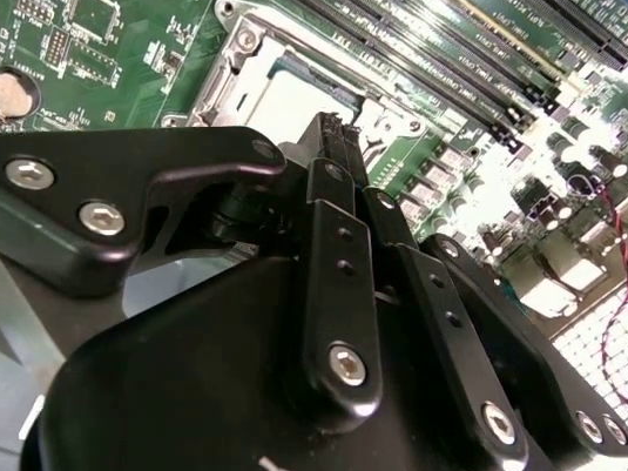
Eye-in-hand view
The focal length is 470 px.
Is pixel (421,313) or pixel (575,122) the nearer one? Answer: pixel (421,313)
what is distance between pixel (575,122) and pixel (553,78) Answer: 0.032 meters
Is it the case that pixel (223,352) lies farther from the camera than pixel (553,78)? Answer: no
How far is pixel (421,313) to pixel (210,301)? Answer: 0.042 meters
